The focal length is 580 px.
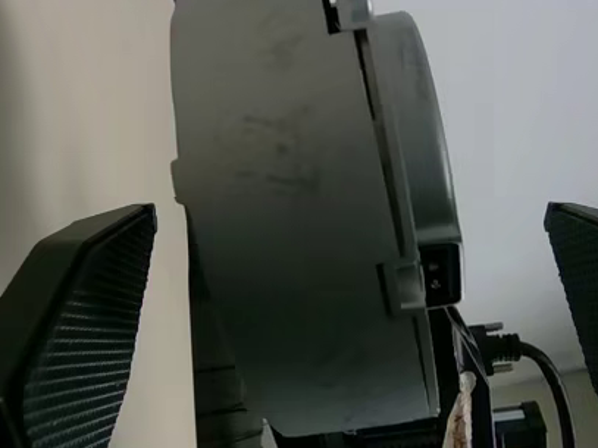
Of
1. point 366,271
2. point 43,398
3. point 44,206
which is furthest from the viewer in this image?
point 44,206

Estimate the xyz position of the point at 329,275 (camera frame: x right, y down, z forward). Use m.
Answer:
(0.005, 0.008, 0.086)

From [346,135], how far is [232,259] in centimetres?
2.5

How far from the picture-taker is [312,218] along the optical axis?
0.085 metres

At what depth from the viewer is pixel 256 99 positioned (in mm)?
85

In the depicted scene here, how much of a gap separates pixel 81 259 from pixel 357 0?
5.5 cm

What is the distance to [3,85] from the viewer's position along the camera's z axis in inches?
7.91

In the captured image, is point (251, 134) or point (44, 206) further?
point (44, 206)

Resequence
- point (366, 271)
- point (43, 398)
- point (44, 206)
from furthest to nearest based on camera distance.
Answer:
point (44, 206) → point (366, 271) → point (43, 398)

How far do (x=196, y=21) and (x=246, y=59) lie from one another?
12 millimetres

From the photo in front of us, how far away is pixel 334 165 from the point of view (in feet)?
0.272

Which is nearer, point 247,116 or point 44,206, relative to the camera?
point 247,116

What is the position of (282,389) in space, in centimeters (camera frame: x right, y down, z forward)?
(-0.3, 2.8, 9.9)

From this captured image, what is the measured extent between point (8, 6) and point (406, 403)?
0.201m

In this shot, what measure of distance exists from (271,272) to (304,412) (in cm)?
3.0

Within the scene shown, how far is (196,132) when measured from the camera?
3.40 inches

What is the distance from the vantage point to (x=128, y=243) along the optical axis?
3.35 inches

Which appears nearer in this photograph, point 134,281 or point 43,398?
point 43,398

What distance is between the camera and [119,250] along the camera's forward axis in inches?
3.26

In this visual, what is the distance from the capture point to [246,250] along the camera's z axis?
87 mm

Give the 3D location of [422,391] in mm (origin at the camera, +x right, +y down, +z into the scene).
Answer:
(20, 28, 98)

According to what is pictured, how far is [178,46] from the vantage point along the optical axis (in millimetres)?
90
